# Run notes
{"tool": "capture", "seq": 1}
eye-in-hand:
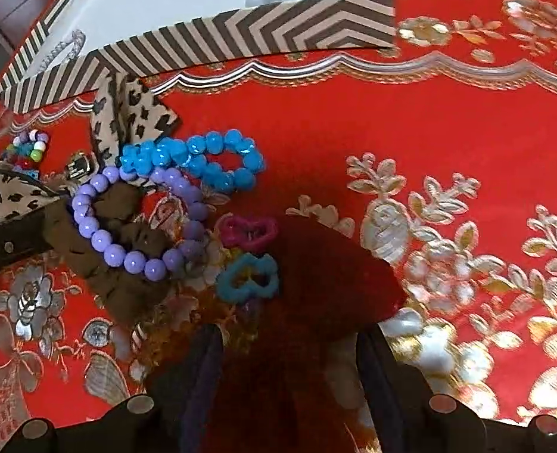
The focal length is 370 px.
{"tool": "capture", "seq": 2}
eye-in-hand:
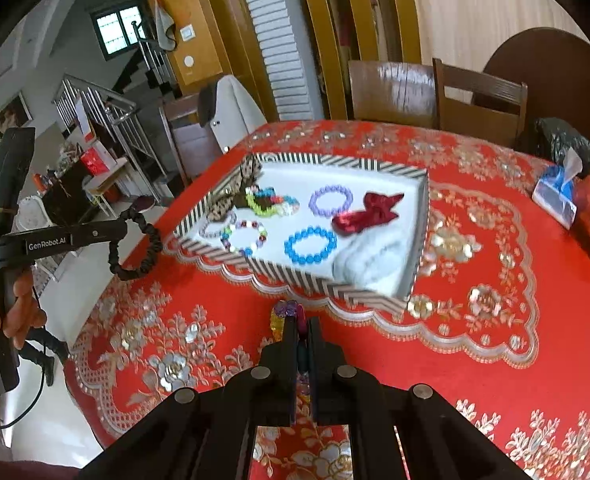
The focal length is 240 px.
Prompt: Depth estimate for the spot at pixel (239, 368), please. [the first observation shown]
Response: I'd estimate 5.4 in.

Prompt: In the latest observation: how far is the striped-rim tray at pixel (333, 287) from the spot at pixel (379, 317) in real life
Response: Best guess: 2.3 in.

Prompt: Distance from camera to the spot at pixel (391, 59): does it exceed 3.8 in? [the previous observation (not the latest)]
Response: yes

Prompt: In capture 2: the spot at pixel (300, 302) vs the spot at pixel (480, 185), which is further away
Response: the spot at pixel (480, 185)

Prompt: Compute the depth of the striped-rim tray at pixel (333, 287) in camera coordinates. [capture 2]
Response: About 9.3 in from the camera.

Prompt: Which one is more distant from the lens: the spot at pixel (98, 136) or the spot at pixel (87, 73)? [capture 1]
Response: The spot at pixel (87, 73) sits farther back.

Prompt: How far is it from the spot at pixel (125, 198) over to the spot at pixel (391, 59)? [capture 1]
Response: Straight line: 5.9 in.

